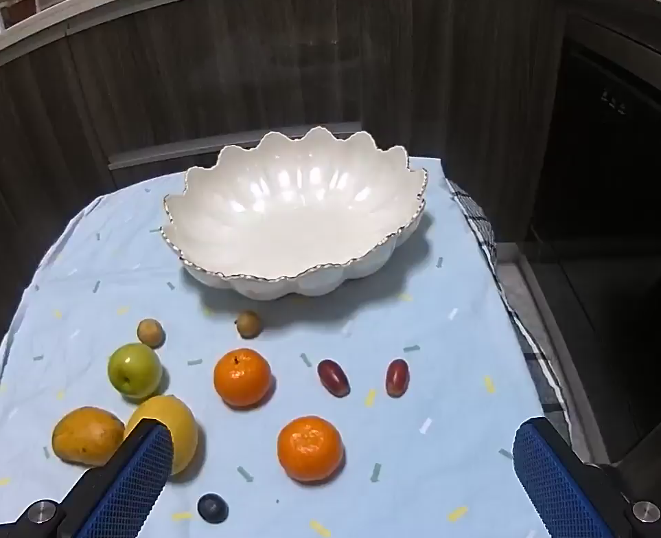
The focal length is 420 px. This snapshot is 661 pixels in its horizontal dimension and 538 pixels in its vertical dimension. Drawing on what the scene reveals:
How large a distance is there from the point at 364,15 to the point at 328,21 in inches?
2.61

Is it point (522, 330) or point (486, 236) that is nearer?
point (522, 330)

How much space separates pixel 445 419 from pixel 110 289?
14.97 inches

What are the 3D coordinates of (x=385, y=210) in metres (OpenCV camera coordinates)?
(0.062, -0.066, 0.475)

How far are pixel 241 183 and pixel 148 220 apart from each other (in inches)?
5.53

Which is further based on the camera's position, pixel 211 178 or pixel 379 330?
pixel 211 178

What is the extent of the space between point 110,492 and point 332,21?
2.629 feet

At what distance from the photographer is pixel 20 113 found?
74.8 cm

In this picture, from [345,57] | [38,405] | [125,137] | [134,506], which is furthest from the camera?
[125,137]

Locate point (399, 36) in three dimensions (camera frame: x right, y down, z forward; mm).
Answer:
(127, -441, 709)

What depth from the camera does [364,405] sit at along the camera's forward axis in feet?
1.033

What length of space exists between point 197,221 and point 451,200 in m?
0.301

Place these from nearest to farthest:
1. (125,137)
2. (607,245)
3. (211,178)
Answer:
(211,178) → (607,245) → (125,137)

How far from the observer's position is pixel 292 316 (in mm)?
394

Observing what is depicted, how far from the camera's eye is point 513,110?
0.801 metres

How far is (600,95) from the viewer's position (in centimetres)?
56.9

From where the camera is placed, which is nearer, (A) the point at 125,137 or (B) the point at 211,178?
(B) the point at 211,178

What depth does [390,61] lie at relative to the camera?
74.5 cm

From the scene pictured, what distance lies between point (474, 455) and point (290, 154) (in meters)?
0.422

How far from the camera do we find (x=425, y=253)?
434 millimetres

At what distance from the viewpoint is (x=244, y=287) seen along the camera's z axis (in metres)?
0.355

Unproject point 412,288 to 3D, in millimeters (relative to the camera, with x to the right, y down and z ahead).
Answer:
(79, 19, 401)

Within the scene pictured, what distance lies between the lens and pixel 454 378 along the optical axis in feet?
1.058
